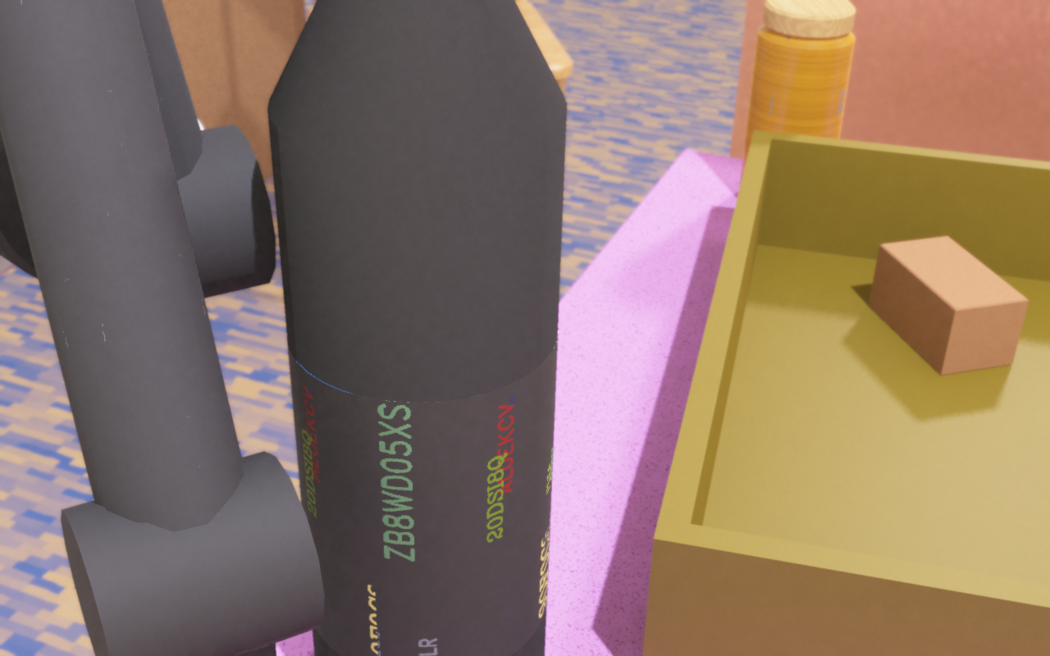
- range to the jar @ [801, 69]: 79.8 cm
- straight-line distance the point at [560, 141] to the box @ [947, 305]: 36.7 cm
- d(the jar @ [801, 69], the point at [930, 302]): 19.4 cm
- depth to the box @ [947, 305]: 66.7 cm
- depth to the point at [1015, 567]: 55.0 cm
